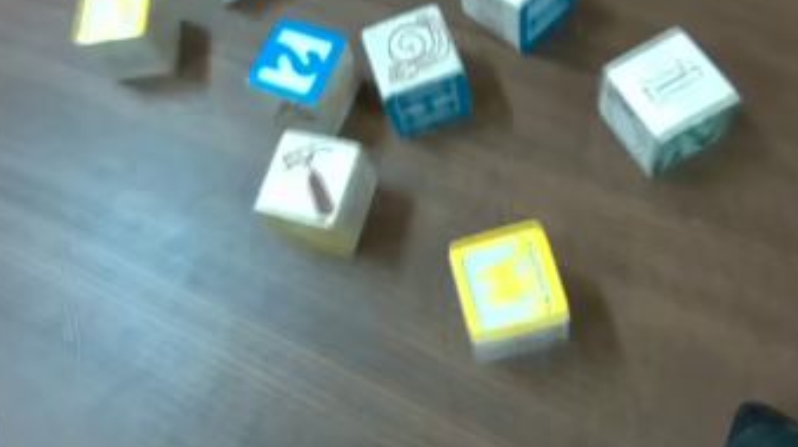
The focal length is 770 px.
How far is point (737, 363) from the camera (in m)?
0.235
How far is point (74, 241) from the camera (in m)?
0.301
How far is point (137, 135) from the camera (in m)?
0.316
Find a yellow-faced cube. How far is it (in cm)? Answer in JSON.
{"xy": [507, 276], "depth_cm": 23.0}
